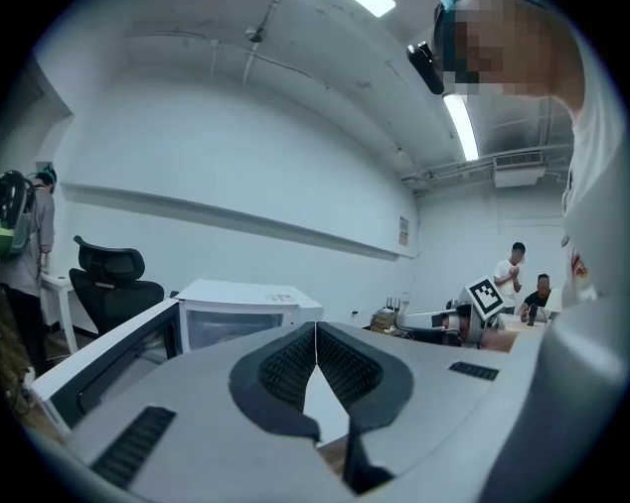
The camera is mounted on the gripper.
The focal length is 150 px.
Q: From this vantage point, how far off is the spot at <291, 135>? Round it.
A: ~5 ft.
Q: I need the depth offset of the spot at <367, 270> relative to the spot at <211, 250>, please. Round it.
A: ~4 ft.
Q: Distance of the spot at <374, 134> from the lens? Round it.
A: ~6 ft.
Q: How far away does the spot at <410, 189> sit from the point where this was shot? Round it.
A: ~10 ft.
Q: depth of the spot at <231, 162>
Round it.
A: ~4 ft.
